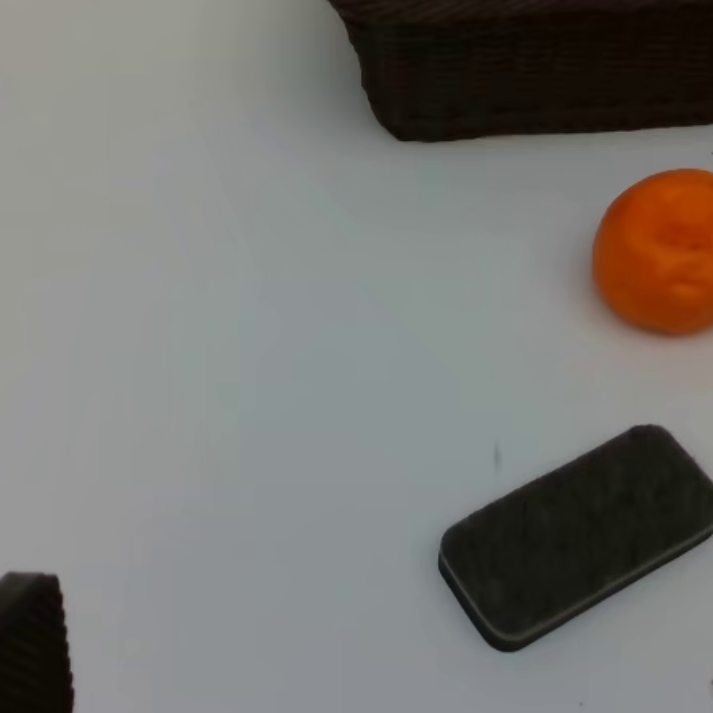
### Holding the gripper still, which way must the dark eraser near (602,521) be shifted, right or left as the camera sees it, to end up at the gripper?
left

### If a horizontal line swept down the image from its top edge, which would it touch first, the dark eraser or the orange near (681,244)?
the orange

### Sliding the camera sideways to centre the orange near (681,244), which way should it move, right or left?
right

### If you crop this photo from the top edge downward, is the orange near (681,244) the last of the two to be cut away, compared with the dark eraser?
no

